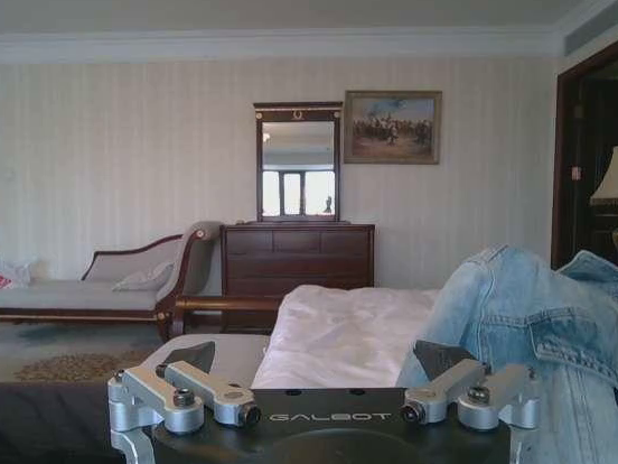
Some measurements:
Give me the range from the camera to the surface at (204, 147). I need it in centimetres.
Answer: The distance between the lens and the surface at (204, 147) is 375.0 centimetres.
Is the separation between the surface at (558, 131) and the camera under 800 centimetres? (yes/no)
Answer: Yes
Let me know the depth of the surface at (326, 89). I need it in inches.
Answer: Looking through the camera, the surface at (326, 89) is about 147.3 inches away.
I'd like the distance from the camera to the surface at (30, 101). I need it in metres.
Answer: The camera sees the surface at (30, 101) at a depth of 3.739 metres.
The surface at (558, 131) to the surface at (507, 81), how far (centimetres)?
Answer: The direct distance between the surface at (558, 131) and the surface at (507, 81) works out to 57.9 centimetres.
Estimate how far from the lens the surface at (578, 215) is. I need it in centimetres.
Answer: Seen from the camera, the surface at (578, 215) lies at a depth of 358.8 centimetres.
